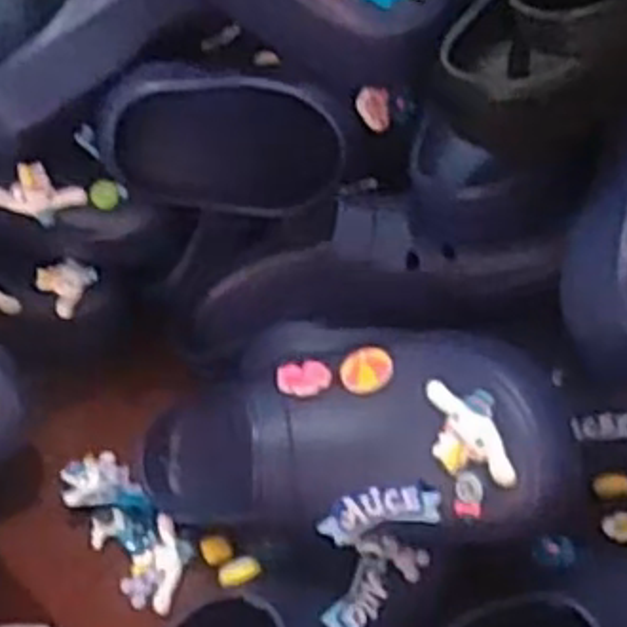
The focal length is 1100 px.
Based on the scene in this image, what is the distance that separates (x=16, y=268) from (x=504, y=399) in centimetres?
37.6

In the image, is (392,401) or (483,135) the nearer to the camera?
(392,401)

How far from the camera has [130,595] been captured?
66.6 cm

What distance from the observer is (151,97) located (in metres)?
0.677

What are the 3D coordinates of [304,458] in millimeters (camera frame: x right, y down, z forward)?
(-4, 75, 565)

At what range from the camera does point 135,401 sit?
768mm

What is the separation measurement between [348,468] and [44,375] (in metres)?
0.285

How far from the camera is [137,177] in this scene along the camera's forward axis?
69.0 cm

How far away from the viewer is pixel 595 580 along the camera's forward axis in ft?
2.021

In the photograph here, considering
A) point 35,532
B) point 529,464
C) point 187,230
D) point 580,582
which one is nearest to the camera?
point 529,464

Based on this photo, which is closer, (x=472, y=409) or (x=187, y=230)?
(x=472, y=409)

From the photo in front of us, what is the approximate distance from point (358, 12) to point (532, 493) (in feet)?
0.994

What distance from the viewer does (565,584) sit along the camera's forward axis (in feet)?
2.025

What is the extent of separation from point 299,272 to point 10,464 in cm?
24.1

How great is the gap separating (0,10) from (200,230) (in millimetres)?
206

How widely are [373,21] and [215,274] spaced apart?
8.82 inches

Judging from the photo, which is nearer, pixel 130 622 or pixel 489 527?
pixel 489 527

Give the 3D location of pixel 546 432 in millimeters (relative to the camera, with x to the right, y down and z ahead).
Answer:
(114, 59, 544)

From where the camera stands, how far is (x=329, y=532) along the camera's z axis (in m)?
0.567

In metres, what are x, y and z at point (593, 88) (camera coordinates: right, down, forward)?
(0.153, -0.123, 0.619)

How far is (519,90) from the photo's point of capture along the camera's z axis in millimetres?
582

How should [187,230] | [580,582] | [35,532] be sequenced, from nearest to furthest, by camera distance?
[580,582], [35,532], [187,230]

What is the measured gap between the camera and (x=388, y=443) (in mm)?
560
